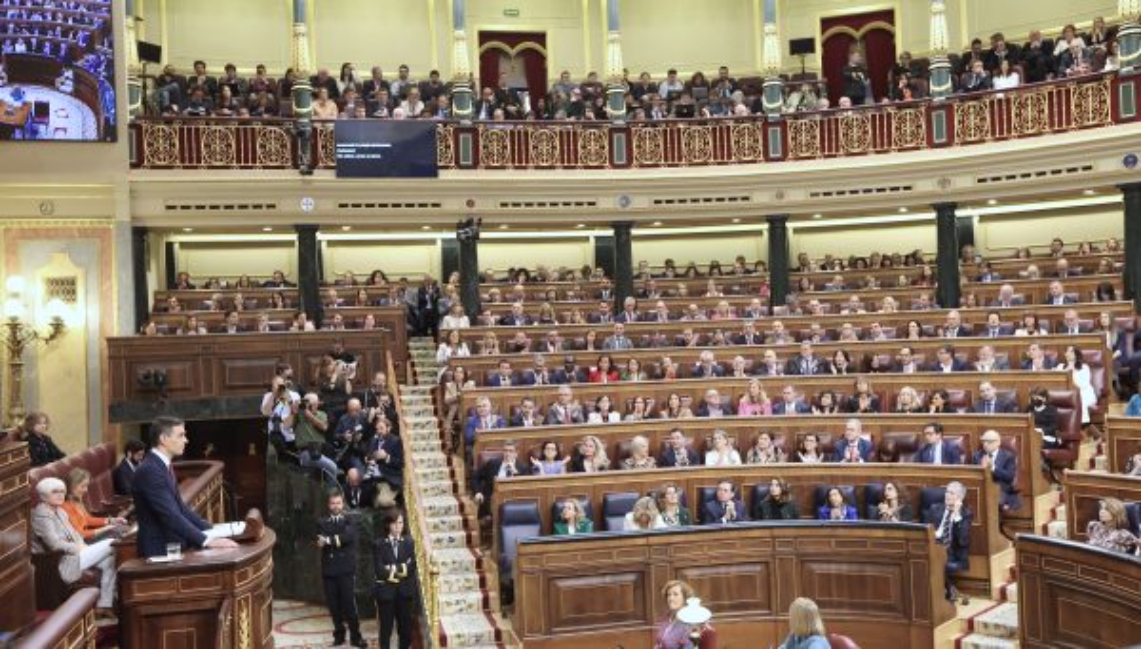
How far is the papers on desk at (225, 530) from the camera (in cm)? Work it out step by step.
Endpoints: (204, 533), (245, 528)
True size ≈ 18.5 cm
Size in pixels = √((245 − 204)² + (533 − 528)²) = 41 px
Focal length ≈ 1200 px
Depth = focal length × true size ÷ size in pixels = 1200 × 18.5 ÷ 41 = 541.5 cm
